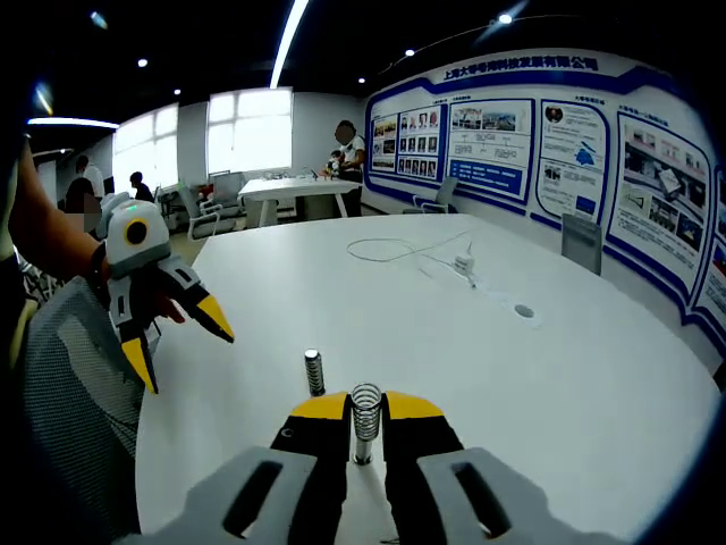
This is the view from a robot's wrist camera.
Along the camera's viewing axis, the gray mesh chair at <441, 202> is 255.4 cm out.
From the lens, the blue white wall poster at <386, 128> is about 358.0 cm away.
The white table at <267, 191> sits 190.9 cm from the camera.
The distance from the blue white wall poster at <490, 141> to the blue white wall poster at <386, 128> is 226.7 cm.
